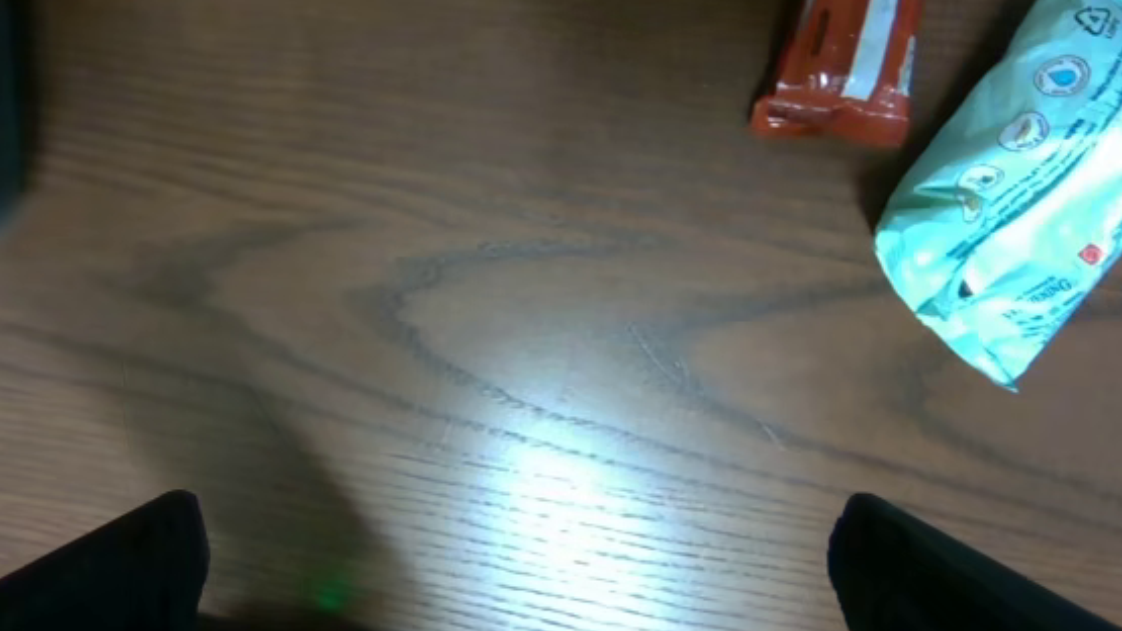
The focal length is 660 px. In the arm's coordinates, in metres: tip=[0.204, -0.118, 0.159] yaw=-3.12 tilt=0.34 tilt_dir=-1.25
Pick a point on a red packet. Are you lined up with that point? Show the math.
Red packet: at (839, 96)
Where the gripper would land: (556, 327)
Gap right in the image ≈ 0.095 m
Gap up in the image ≈ 0.087 m
Image right, in the arm's axes = (cos(yaw), sin(yaw)) = (cos(-3.12), sin(-3.12)) = (-1.000, -0.022)
Image up, in the arm's axes = (-sin(yaw), cos(yaw)) = (0.022, -1.000)
Move = gap right * image right + gap up * image up = 0.095 * (-1.000, -0.022) + 0.087 * (0.022, -1.000) = (-0.093, -0.089) m
Target = tip + move = (0.204, -0.118) + (-0.093, -0.089) = (0.111, -0.207) m
Length of the move = sqrt((-0.093)^2 + (-0.089)^2) = 0.129 m
Lined up (within 0.02 m)? 0.129 >= 0.02, so no
